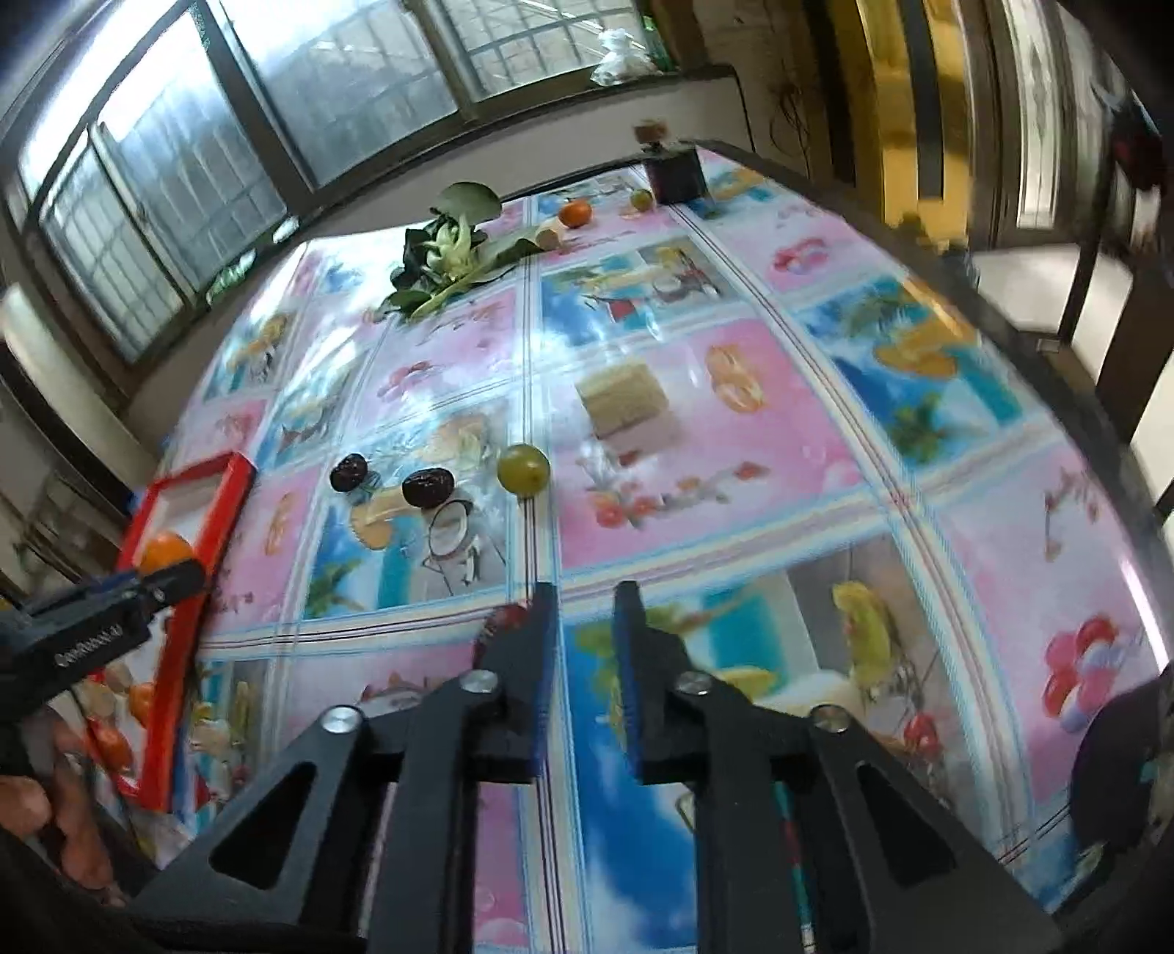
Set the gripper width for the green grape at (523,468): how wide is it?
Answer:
2.4 cm
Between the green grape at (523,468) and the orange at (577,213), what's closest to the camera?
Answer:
the green grape
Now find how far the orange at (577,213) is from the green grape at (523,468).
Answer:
33.3 cm
